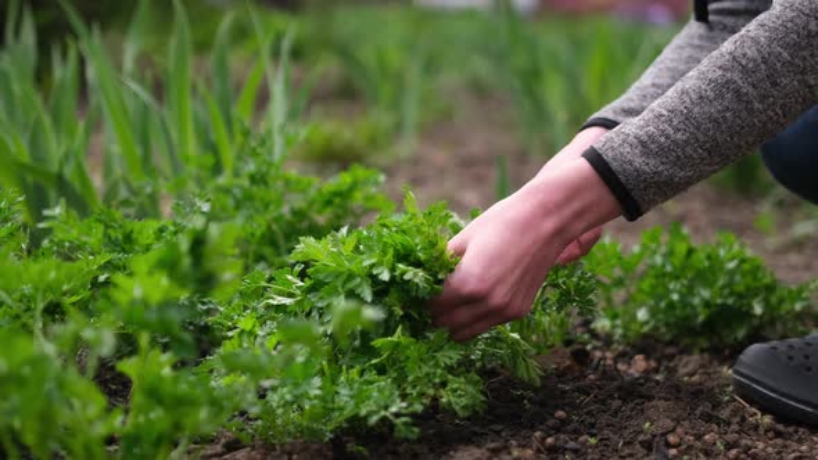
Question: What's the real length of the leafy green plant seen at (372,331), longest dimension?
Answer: Approx. 1.1ft

